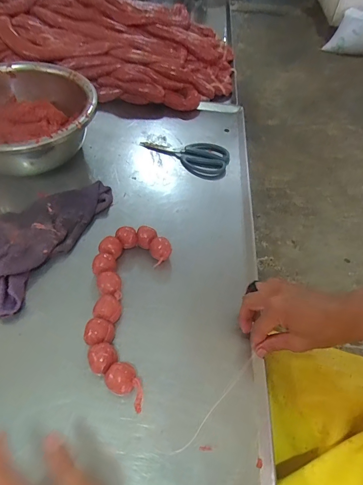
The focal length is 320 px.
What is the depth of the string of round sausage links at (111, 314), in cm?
45.8
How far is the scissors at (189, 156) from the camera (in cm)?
69.2
